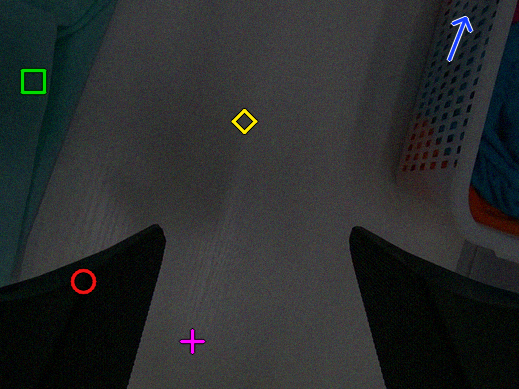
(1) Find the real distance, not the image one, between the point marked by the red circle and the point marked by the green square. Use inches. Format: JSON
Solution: {"value_in": 7.1}
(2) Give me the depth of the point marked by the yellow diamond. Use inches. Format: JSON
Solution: {"value_in": 10.5}
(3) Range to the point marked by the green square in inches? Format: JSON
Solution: {"value_in": 7.9}
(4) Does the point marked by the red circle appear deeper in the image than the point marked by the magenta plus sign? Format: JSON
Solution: {"value": false}
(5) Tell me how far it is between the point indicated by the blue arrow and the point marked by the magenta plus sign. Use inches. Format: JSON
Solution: {"value_in": 14.1}
